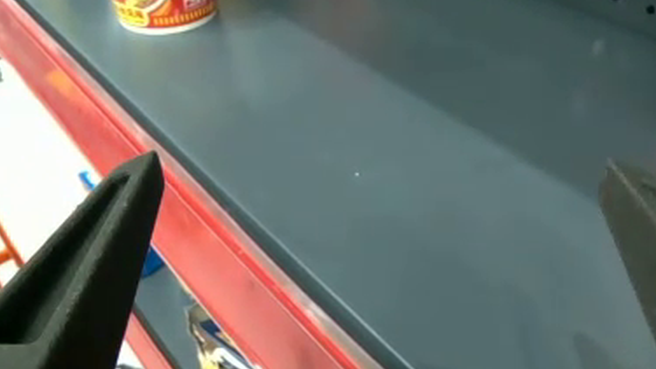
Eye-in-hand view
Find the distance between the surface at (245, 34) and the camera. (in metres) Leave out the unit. 0.386
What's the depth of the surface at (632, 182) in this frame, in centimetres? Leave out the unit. 11.3
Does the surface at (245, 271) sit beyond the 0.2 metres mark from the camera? yes
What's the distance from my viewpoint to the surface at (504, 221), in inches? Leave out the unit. 10.2
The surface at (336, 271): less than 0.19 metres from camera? no
